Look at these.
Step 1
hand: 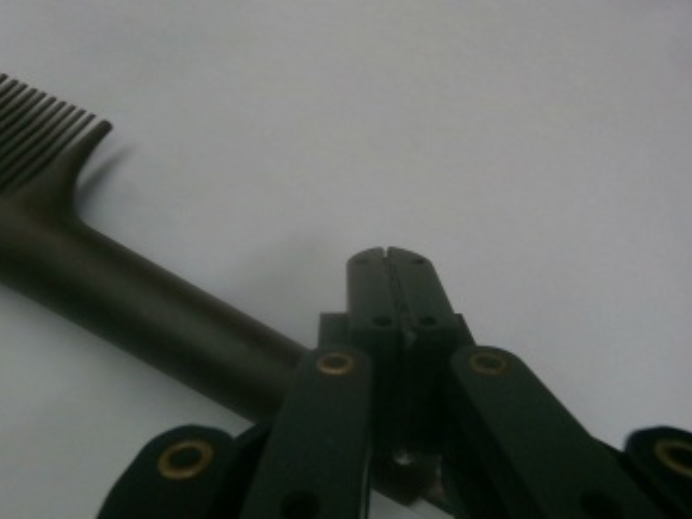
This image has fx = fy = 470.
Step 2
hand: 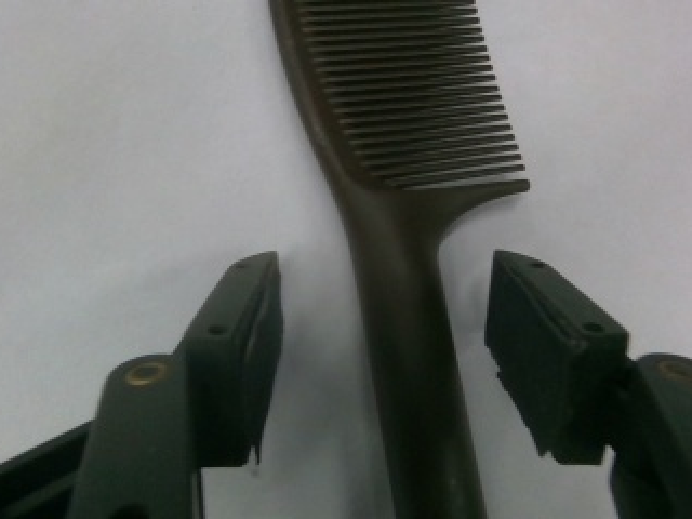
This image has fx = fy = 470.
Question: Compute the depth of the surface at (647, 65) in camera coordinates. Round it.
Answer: Approximately 13 cm

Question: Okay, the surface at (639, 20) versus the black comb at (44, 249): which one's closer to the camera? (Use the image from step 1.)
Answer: The black comb at (44, 249)

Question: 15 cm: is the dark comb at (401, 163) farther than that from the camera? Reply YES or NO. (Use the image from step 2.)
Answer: NO

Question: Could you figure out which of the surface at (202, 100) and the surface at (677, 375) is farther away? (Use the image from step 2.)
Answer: The surface at (202, 100)

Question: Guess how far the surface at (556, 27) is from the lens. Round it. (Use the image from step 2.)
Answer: Approximately 13 cm

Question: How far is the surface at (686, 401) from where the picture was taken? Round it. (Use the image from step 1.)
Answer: Approximately 15 cm

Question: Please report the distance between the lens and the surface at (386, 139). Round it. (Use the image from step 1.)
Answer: Approximately 16 cm

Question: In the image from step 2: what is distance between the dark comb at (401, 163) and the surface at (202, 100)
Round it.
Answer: Approximately 5 cm

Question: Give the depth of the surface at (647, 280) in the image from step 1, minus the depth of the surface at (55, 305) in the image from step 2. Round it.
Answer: 6 cm

